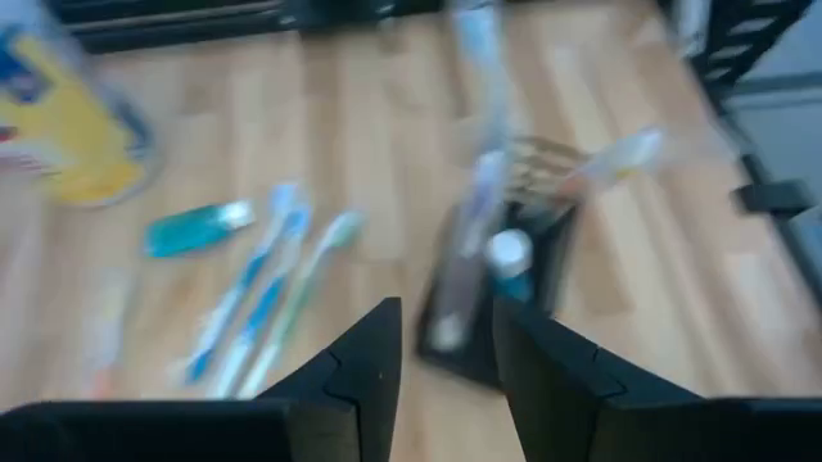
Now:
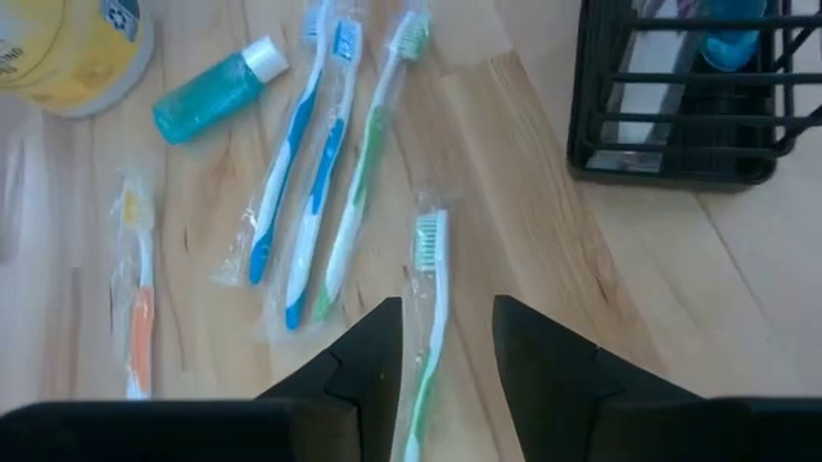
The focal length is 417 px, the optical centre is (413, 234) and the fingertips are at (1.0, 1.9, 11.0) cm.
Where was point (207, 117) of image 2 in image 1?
[185, 245]
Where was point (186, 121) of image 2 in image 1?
[168, 243]
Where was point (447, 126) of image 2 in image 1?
[349, 302]
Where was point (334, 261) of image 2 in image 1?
[254, 382]
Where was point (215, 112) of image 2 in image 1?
[192, 242]
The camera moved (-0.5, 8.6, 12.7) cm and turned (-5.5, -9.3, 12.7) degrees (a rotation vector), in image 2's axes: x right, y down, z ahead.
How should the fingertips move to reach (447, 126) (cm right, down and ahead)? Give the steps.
In image 1: (349, 302)
Lens distortion: small
With the camera's turn undone = (349, 302) rotated by (5.5, 9.3, -12.7) degrees = (429, 266)
Parallax in y = 266 - 126 = 140 px
Pixels from centre = 266 - 234 = 32 px
Depth = (focal length · move down - pixels from centre · move ahead) / parallax = (417 · 8.6 - 32 · 12.7) / 140 = (3586.2 - 406.4) / 140 = 3179.8 / 140 = 22.7 cm
Right of the camera = (x - centre x) · depth / focal length = (447 - 413) · 22.7 / 417 = 1.9 cm
Down from the camera = (y - centre y) · depth / focal length = (126 - 234) · 22.7 / 417 = -5.9 cm
Offset = (right, down, depth) - fingertips = (1.9, -5.9, 22.7) - (1.0, 1.9, 11.0) = (0.9, -7.8, 11.7) cm
Would the fingertips close on that exact spot? no
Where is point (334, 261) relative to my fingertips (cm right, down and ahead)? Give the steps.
In image 1: (254, 382)
Lens distortion: small
With the camera's turn undone = (254, 382) rotated by (5.5, 9.3, -12.7) degrees = (360, 355)
Parallax in y = 355 - 261 = 94 px
Pixels from centre = 355 - 234 = 121 px
Depth = (focal length · move down - pixels from centre · move ahead) / parallax = (417 · 8.6 - 121 · 12.7) / 94 = (3586.2 - 1536.7) / 94 = 2049.5 / 94 = 21.8 cm
Right of the camera = (x - centre x) · depth / focal length = (334 - 413) · 21.8 / 417 = -4.1 cm
Down from the camera = (y - centre y) · depth / focal length = (261 - 234) · 21.8 / 417 = 1.4 cm
Offset = (right, down, depth) - fingertips = (-4.1, 1.4, 21.8) - (1.0, 1.9, 11.0) = (-5.1, -0.5, 10.8) cm
Would the fingertips close on that exact spot? no
